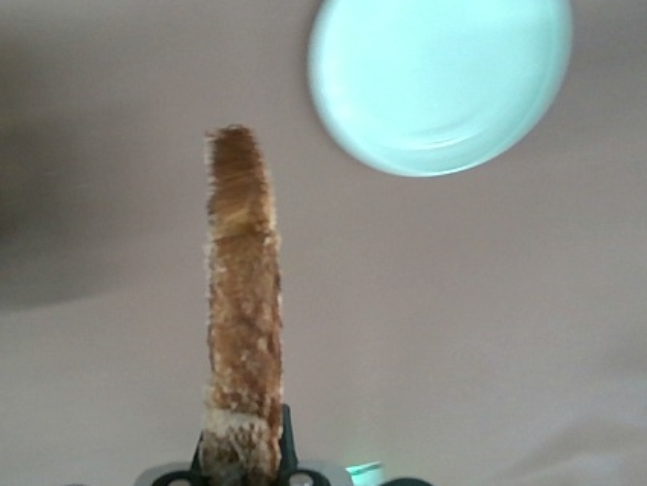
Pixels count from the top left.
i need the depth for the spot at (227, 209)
12.4 cm
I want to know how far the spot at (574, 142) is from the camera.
54.3 cm
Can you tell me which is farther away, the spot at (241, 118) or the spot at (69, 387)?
the spot at (69, 387)
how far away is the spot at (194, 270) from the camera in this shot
56.0 cm
